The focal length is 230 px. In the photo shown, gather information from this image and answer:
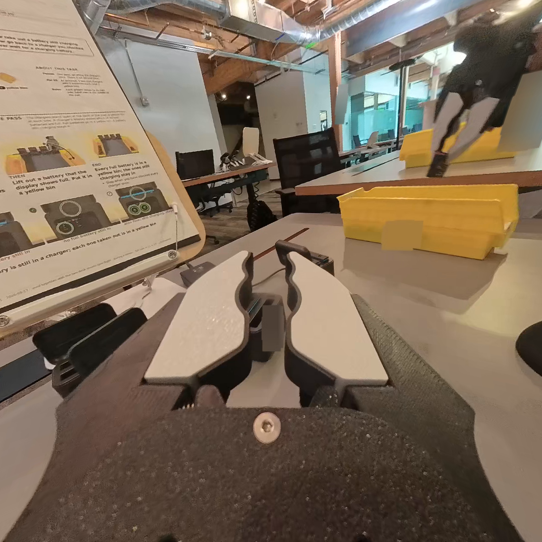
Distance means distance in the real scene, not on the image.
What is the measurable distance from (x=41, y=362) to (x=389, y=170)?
3.344ft

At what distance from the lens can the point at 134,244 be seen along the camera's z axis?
336mm

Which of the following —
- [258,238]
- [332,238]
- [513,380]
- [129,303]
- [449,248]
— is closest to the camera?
[513,380]

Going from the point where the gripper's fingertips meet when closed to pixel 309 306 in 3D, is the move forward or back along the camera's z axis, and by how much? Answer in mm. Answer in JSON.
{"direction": "back", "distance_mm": 56}

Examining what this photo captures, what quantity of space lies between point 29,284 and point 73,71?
321mm

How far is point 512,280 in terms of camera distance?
0.32 metres

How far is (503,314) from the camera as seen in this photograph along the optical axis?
0.27 metres

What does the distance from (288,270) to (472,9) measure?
24.129 feet

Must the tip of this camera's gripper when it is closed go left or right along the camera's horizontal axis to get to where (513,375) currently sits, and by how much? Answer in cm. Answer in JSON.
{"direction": "right", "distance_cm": 22.3}

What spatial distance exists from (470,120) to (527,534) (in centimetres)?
44.9

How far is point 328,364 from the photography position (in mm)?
67

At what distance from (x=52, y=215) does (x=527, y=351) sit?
554mm

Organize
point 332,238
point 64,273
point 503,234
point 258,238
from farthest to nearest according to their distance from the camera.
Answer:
point 258,238
point 332,238
point 503,234
point 64,273

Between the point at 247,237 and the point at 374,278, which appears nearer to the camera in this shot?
the point at 374,278

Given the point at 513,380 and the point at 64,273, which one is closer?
the point at 513,380

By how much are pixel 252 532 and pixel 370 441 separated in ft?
0.09

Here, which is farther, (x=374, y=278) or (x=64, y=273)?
(x=374, y=278)

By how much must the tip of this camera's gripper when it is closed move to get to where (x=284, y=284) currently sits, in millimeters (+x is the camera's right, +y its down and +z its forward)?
(27, 35, 278)

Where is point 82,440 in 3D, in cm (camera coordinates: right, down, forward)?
(-4.1, 3.7, 4.9)

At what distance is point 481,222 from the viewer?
35.2 cm

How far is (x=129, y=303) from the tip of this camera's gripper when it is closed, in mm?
406

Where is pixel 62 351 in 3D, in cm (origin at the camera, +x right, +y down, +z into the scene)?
(-24.3, 9.4, 26.6)

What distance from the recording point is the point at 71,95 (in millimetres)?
330

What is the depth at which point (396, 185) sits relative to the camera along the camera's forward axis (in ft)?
2.08

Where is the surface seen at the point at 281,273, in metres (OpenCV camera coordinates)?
(0.022, 0.004, 0.465)

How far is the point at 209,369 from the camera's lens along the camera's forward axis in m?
0.06

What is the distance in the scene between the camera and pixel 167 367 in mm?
65
